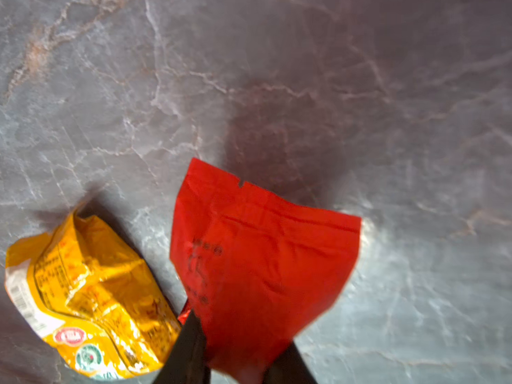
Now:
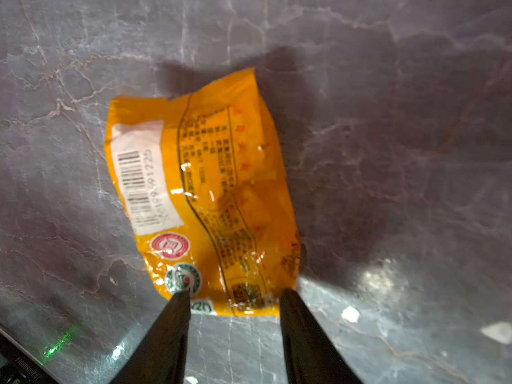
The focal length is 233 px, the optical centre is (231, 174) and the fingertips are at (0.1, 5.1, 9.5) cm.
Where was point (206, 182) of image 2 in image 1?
[55, 296]
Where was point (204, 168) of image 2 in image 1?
[51, 287]
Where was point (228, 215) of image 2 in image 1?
[85, 309]
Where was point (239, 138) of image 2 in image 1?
[67, 261]
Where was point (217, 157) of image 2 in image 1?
[57, 278]
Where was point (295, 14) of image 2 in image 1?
[83, 155]
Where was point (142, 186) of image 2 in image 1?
[26, 307]
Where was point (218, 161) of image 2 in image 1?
[58, 280]
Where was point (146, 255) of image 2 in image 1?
[59, 347]
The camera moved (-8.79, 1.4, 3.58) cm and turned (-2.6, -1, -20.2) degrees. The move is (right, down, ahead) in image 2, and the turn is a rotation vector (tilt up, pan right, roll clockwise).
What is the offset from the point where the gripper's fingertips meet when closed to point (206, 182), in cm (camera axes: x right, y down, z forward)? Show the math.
In image 1: (55, 296)
Lens distortion: small
Corrected for the turn = (55, 296) rotated by (2.6, 1, 20.2) degrees = (36, 217)
Disparity in x = 36 - 206 = -170 px
Pixels from centre = 36 - 231 = -195 px
Depth = (focal length * move right - pixels from centre * move ahead) / disparity = (233 * (-8.79) - (-195) * 3.58) / (-170) = (-2048.07 - (-698.1)) / (-170) = -1349.97 / (-170) = 7.9 cm
Right of the camera = (x - centre x) * depth / focal length = (206 - 231) * 7.9 / 233 = -0.8 cm
Down from the camera = (y - centre y) * depth / focal length = (182 - 174) * 7.9 / 233 = 0.3 cm
From the fingertips = (right, down, depth) - fingertips = (-0.8, 0.3, 7.9) - (0.1, 5.1, 9.5) = (-0.9, -4.8, -1.6) cm
If I closed now, would that point be between the fingertips? no
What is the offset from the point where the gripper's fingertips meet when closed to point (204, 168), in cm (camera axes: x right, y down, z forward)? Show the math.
In image 1: (51, 287)
Lens distortion: small
Corrected for the turn = (51, 287) rotated by (2.6, 1, 20.2) degrees = (35, 207)
Disparity in x = 35 - 204 = -169 px
Pixels from centre = 35 - 231 = -196 px
Depth = (focal length * move right - pixels from centre * move ahead) / disparity = (233 * (-8.79) - (-196) * 3.58) / (-169) = (-2048.07 - (-701.68)) / (-169) = -1346.39 / (-169) = 8.0 cm
Right of the camera = (x - centre x) * depth / focal length = (204 - 231) * 8.0 / 233 = -0.9 cm
Down from the camera = (y - centre y) * depth / focal length = (168 - 174) * 8.0 / 233 = -0.2 cm
From the fingertips = (right, down, depth) - fingertips = (-0.9, -0.2, 8.0) - (0.1, 5.1, 9.5) = (-1.0, -5.3, -1.5) cm
If I closed now, would that point be between the fingertips? no
